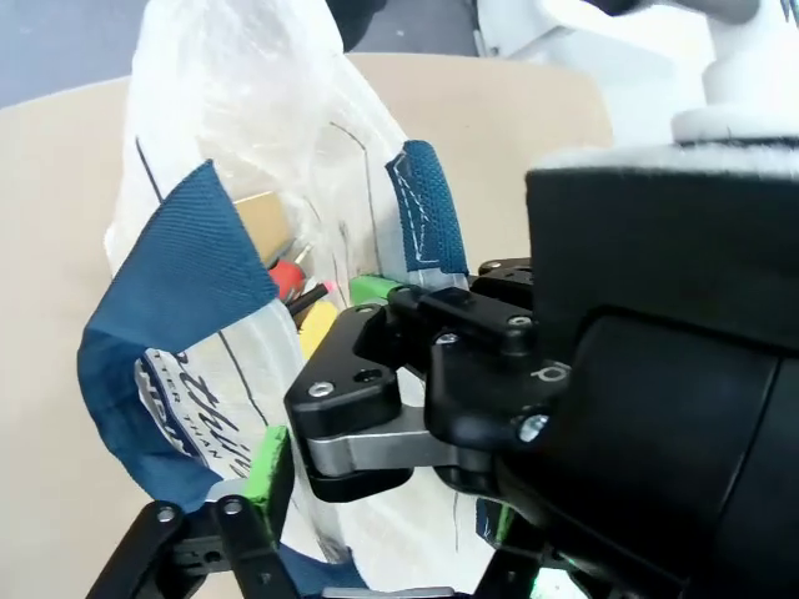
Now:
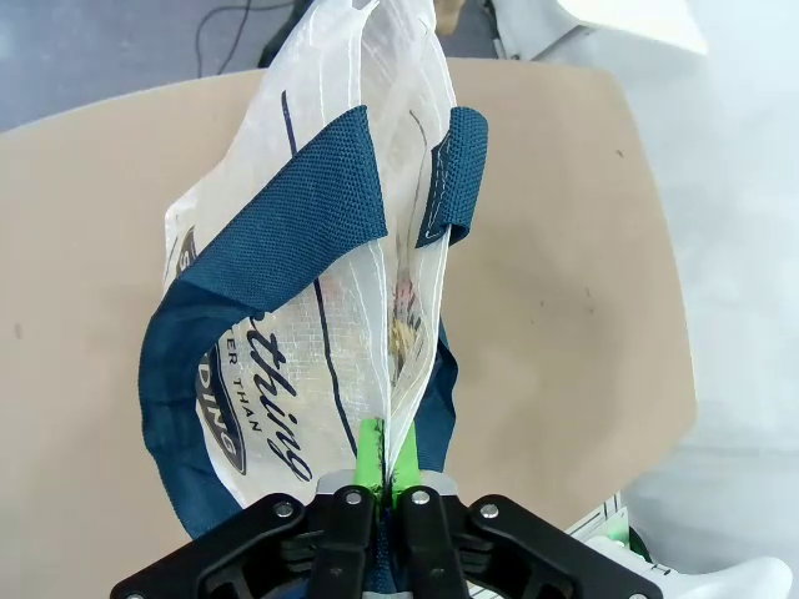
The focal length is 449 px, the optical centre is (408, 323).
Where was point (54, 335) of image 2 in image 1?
[28, 317]
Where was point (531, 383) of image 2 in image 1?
hidden
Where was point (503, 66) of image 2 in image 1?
[484, 63]
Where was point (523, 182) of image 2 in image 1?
[497, 179]
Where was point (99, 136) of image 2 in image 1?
[79, 117]
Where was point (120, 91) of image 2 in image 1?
[97, 68]
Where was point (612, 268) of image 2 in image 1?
hidden
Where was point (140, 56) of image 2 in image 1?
[119, 33]
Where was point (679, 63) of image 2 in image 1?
[658, 66]
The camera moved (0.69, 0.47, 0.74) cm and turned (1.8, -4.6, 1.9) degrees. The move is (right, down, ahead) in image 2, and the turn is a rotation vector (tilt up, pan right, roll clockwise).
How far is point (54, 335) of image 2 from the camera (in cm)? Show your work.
In image 1: (28, 317)
Lens distortion: too large to triangulate
Depth ≈ 31.0 cm
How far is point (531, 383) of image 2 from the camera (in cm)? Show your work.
In image 1: hidden, so can't triangulate
Depth ≈ 48.9 cm
